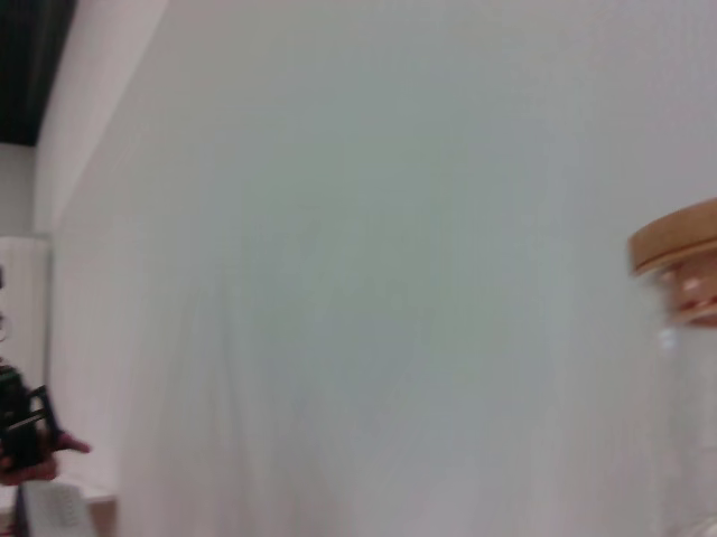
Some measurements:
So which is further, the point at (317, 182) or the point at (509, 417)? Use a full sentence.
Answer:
Of the two, the point at (317, 182) and the point at (509, 417), the farther is the point at (317, 182).
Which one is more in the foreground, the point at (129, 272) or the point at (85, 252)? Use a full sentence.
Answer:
Of the point at (129, 272) and the point at (85, 252), the one in front from the camera's view is the point at (129, 272).
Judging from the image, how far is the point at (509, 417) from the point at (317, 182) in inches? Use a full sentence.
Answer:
The vector from the point at (509, 417) to the point at (317, 182) has a length of 18.5 inches.
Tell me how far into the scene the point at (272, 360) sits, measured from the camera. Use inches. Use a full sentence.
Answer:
From where the picture was taken, the point at (272, 360) is about 41.2 inches away.
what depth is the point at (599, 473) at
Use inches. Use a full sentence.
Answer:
From the viewpoint of this photo, the point at (599, 473) is 21.0 inches away.
